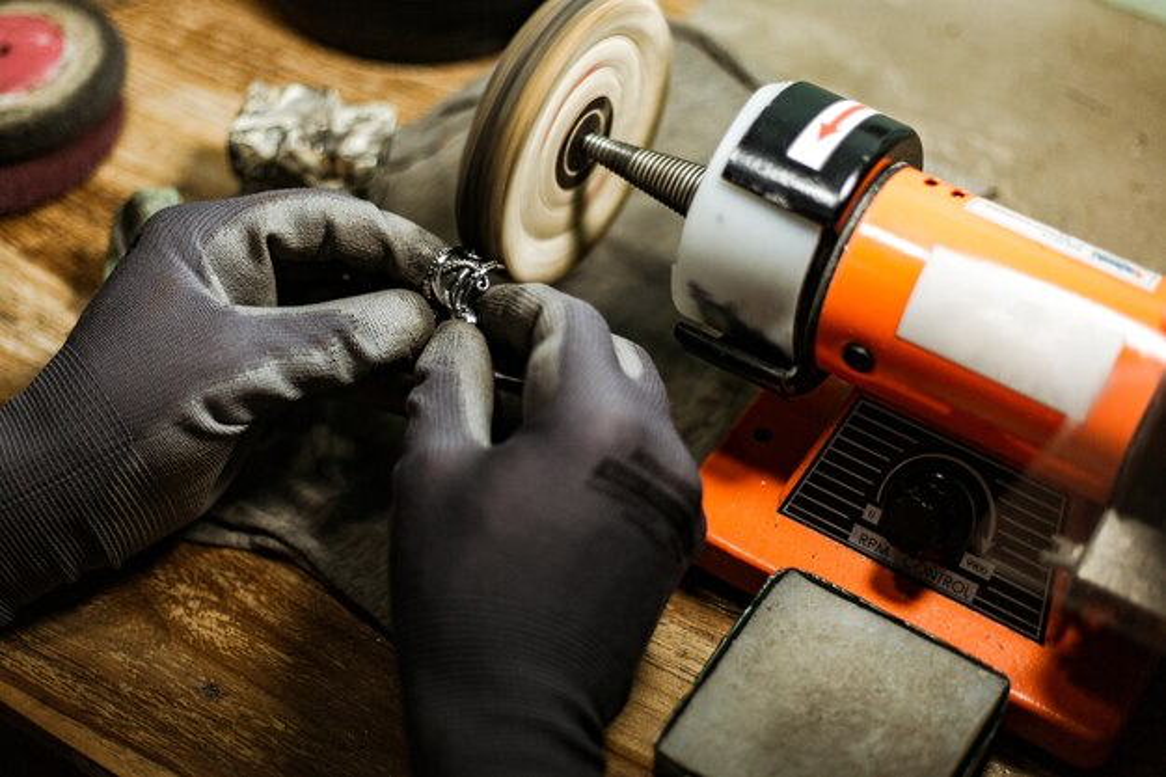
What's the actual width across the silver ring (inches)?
~0.9in
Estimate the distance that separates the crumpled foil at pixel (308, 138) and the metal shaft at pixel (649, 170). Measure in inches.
~5.6in
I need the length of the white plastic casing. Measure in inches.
~2.8in
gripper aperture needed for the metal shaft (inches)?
~0.6in
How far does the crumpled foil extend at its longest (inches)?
~2.5in
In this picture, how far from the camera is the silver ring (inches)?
~23.0in
